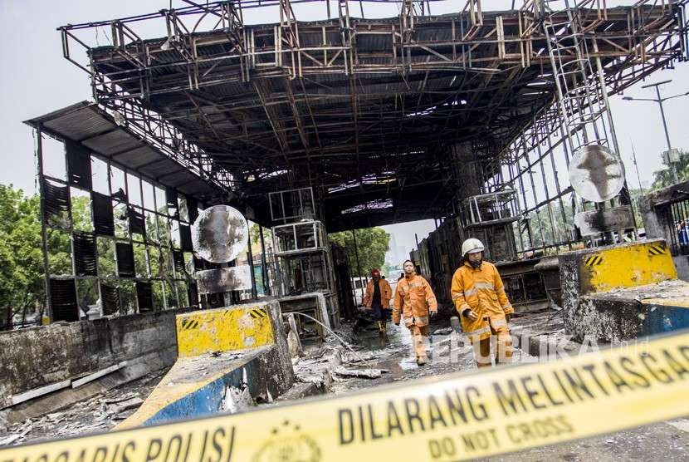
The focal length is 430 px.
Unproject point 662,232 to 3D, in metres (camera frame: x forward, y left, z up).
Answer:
(9.66, -7.06, -0.03)

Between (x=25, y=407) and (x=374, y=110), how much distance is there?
1018 cm

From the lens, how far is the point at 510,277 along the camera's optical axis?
37.3ft

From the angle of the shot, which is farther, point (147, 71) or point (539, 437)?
point (147, 71)

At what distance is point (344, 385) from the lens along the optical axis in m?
6.57

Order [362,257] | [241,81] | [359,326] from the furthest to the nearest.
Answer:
[362,257], [359,326], [241,81]

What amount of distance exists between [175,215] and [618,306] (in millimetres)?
13956

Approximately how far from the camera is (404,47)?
9.40m

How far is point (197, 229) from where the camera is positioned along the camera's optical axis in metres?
5.25

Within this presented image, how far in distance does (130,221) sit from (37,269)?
10.6 metres

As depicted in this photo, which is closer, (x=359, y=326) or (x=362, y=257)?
(x=359, y=326)

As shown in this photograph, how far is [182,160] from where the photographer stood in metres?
14.1

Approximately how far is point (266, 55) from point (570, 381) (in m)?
9.72

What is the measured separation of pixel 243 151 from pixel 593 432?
13630 mm

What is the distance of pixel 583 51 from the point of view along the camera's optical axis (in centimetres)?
1018

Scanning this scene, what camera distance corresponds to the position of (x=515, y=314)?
36.3ft

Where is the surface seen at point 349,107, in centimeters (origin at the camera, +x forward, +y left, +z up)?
(1195, -13, 339)

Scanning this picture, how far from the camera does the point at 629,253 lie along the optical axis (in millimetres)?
4965

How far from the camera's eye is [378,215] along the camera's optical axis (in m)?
26.0

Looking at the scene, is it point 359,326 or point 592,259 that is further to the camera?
point 359,326

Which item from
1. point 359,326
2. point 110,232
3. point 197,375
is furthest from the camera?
point 359,326

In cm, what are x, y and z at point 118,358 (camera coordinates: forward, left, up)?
(920, 479, -270)

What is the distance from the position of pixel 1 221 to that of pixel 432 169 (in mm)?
18562
